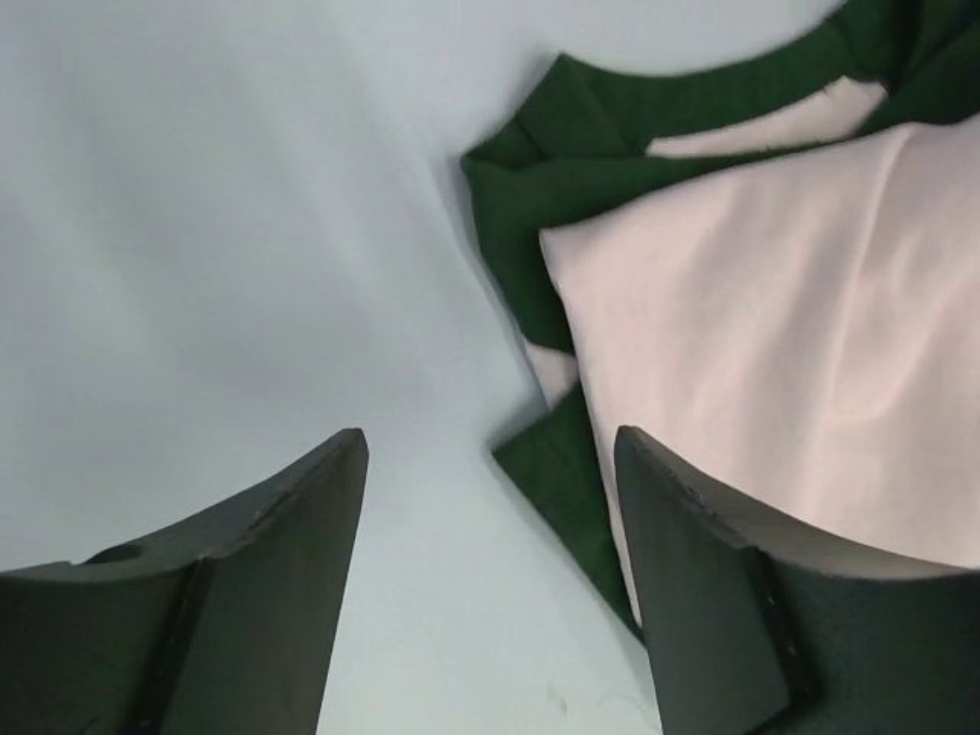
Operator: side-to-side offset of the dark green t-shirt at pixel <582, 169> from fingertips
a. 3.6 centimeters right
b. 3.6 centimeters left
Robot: a
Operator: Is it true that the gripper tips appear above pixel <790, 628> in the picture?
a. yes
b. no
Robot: a
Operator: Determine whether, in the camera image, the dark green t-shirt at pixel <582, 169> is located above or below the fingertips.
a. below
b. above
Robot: b
